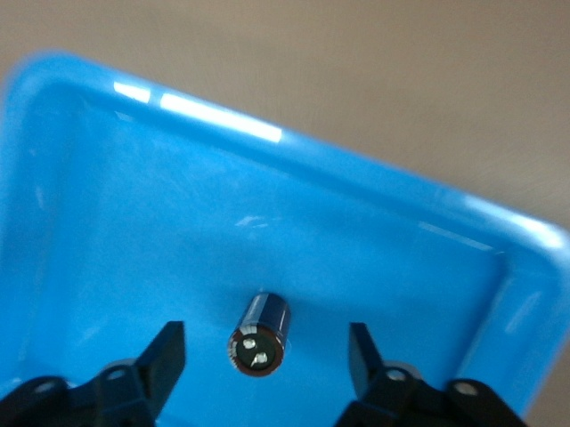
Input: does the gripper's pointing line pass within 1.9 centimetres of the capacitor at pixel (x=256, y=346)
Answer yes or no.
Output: yes
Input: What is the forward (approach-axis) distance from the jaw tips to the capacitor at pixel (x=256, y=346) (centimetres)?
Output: roughly 1.4 centimetres
